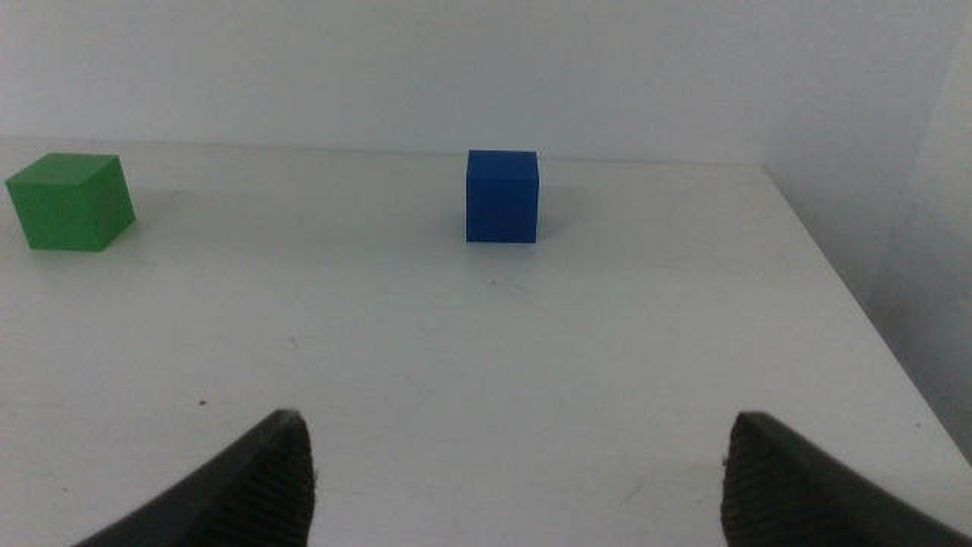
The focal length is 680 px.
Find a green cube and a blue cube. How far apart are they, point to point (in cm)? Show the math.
Green cube: pixel (70, 199), depth ≈ 45.6 cm
Blue cube: pixel (501, 195), depth ≈ 47.3 cm
Offset in the image plane ≈ 28.6 cm
Depth offset = 47.3 - 45.6 = 1.7 cm
Straight-line distance = sqrt(offset in the image plane^2 + depth offset^2) = sqrt(28.6^2 + 1.7^2) = 28.7 cm
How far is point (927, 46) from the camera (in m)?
0.571
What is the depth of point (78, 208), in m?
0.459
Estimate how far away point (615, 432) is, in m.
0.334
